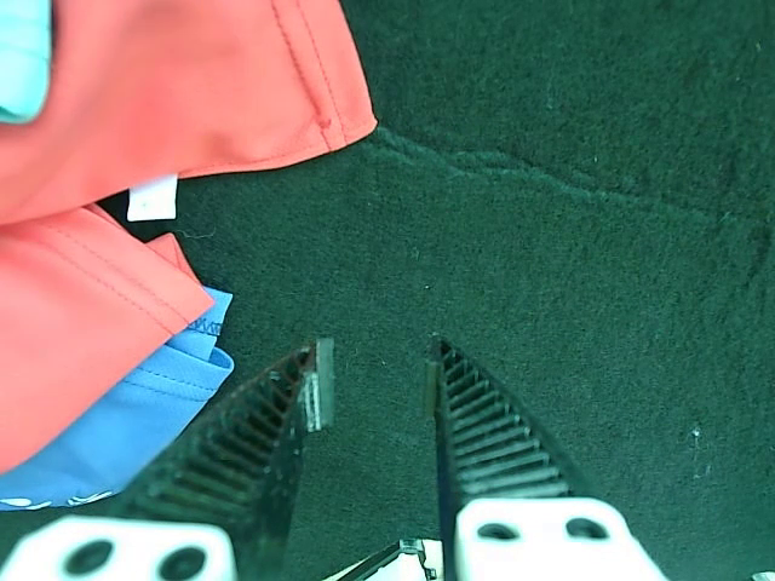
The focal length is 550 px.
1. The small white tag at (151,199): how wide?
Close to 1.5 centimeters.
